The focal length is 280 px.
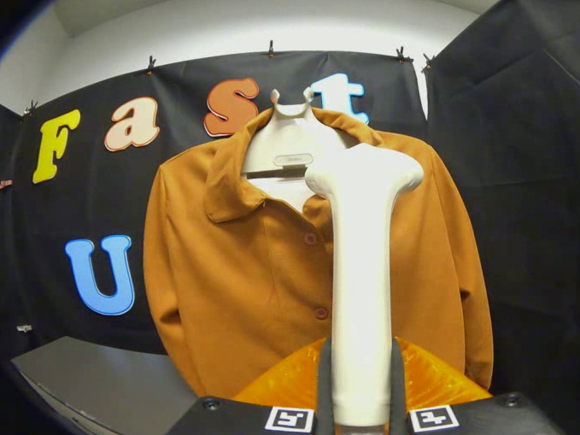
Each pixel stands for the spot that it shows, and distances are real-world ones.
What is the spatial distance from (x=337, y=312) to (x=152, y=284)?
29.2 cm

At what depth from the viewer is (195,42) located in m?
0.959

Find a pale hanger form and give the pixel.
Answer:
(280, 143)

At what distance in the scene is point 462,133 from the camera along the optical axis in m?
0.798

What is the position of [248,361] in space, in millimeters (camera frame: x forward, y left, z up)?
(295, 62, -194)

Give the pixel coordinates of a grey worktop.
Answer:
[101,386]

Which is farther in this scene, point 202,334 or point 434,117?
point 434,117

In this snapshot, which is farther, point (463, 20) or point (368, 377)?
point (463, 20)

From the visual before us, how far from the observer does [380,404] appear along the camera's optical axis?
90 millimetres

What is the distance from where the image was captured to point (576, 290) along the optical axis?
33.9cm

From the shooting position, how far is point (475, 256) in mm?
298

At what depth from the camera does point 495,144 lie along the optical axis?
24.71 inches

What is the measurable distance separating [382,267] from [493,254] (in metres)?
0.755

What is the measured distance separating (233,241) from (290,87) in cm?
87.5

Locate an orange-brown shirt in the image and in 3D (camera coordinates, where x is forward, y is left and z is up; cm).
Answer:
[237, 275], at (31.9, 6.3, -7.6)

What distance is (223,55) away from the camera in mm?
954

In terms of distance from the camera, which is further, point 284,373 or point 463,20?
point 463,20

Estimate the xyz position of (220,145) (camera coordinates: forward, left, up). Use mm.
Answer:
(363, 98, 109)

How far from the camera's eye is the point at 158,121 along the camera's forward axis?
89.0 cm

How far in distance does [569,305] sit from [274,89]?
1.200 m

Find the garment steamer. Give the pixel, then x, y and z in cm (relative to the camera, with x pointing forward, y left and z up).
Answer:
(361, 275), at (12.8, -3.3, -3.2)
